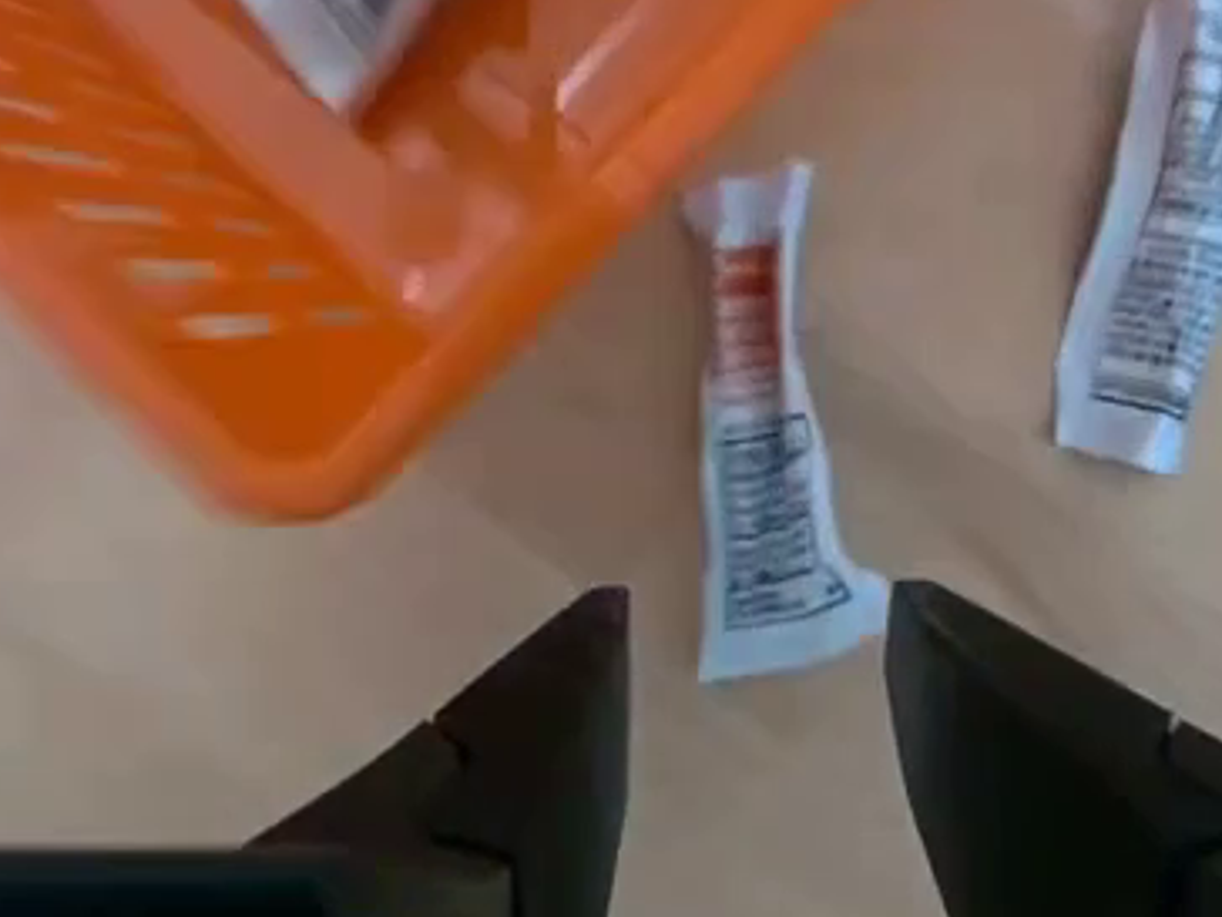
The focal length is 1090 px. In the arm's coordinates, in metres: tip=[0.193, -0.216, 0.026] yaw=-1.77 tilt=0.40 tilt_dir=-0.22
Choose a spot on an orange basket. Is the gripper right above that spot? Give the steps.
Orange basket: at (283, 267)
Spot straight below the gripper: (731, 598)
Offset right in the picture ~ -0.049 m
Offset up in the picture ~ 0.036 m
Picture right, in the arm's axes = (cos(yaw), sin(yaw)) = (cos(-1.77), sin(-1.77)) = (-0.198, -0.980)
Picture up, in the arm's axes = (-sin(yaw), cos(yaw)) = (0.980, -0.198)
Move = offset right * picture right + offset up * picture up = -0.049 * (-0.198, -0.980) + 0.036 * (0.980, -0.198) = (0.045, 0.041) m
Target = tip + move = (0.193, -0.216) + (0.045, 0.041) = (0.238, -0.175) m
Distance to move = sqrt(0.045**2 + 0.041**2) = 0.061 m
Lined up (within 0.02 m)? 0.061 >= 0.02, so no
